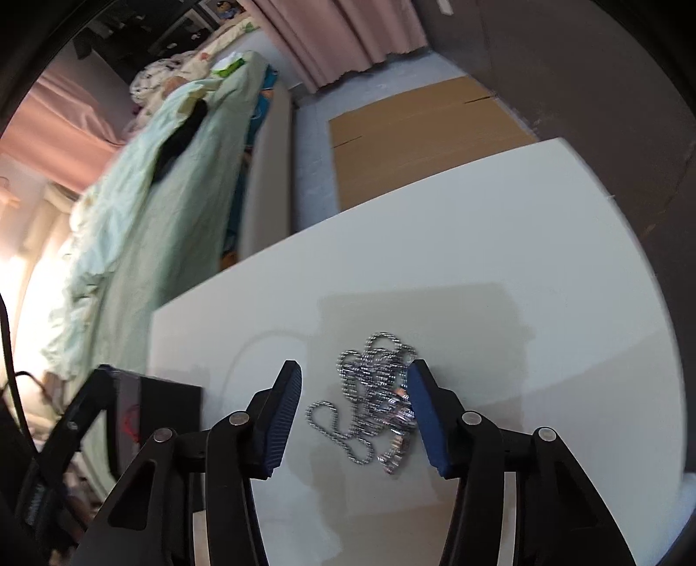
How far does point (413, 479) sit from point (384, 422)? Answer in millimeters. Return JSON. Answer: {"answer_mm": 35}
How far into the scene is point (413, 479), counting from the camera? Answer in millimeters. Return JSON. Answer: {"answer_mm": 110}
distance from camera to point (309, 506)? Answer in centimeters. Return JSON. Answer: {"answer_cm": 12.5}
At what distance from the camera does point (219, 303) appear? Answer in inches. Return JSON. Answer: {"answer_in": 8.2}
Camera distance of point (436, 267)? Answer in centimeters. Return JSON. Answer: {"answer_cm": 14.0}
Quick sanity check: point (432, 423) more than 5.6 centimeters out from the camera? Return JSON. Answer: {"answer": true}
